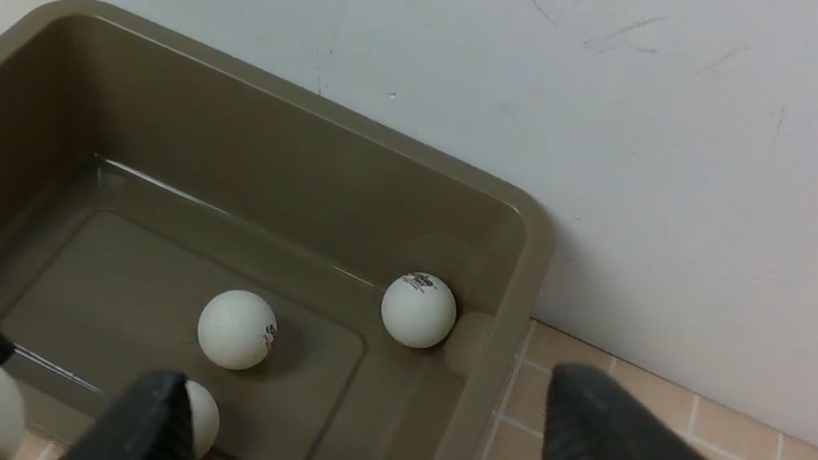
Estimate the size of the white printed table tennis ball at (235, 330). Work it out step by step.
True span ≈ 4.0 cm
Endpoints: (218, 365), (254, 293)
Span in the image = √((254 - 218)² + (365 - 293)²) = 80 px
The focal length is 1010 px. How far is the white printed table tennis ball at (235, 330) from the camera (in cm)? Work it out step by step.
Depth = focal length · true span / span in the image = 1010 · 4.0 / 80 = 50.5 cm
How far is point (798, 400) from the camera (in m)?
0.544
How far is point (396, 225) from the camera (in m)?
0.546
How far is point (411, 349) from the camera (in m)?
0.549
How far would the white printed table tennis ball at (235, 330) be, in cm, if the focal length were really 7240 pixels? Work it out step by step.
Depth = focal length · true span / span in the image = 7240 · 4.0 / 80 = 362.0 cm
